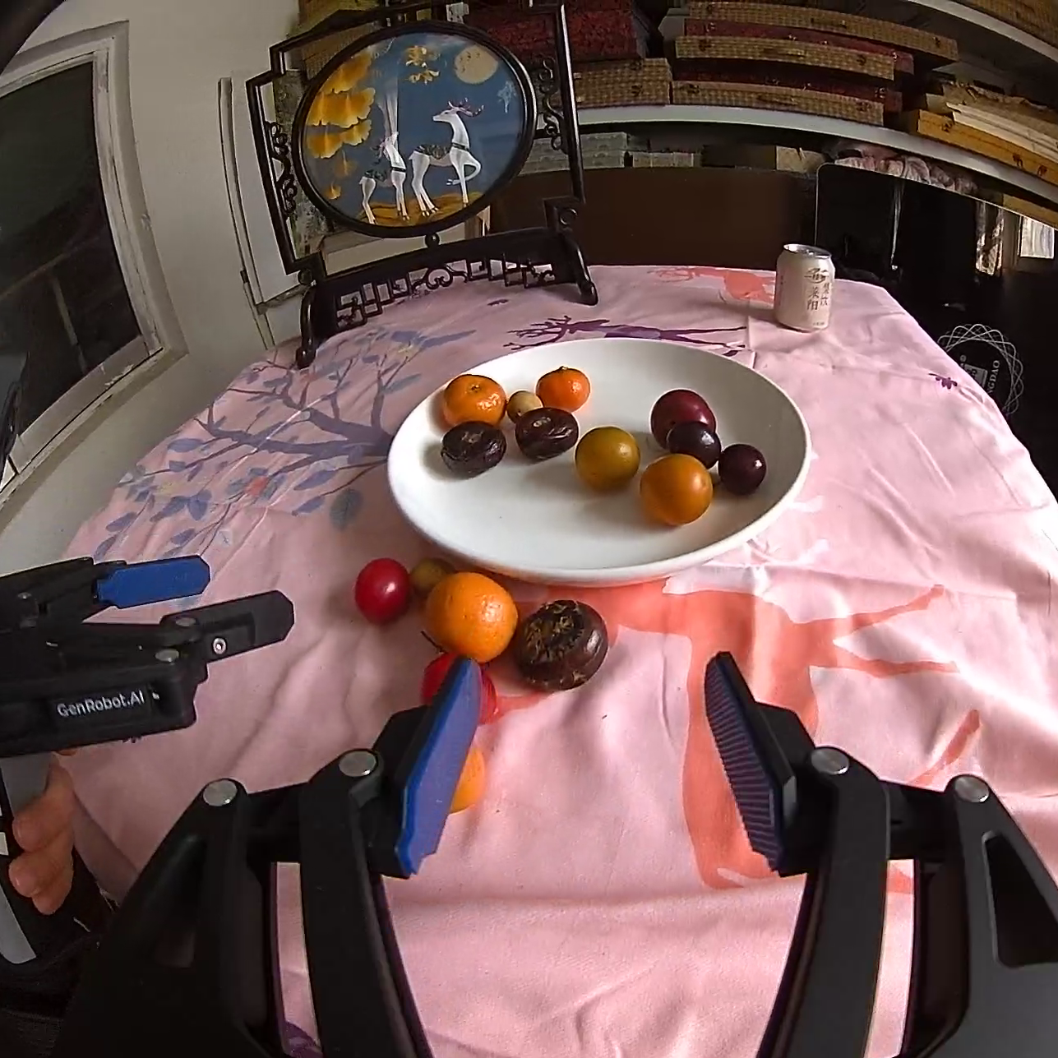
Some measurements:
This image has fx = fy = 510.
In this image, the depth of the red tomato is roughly 9.0 in.
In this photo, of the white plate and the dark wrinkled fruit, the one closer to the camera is the dark wrinkled fruit.
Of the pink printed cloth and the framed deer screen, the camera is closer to the pink printed cloth.
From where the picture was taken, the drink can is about 17.8 in away.
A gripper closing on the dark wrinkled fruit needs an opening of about 1.6 in.
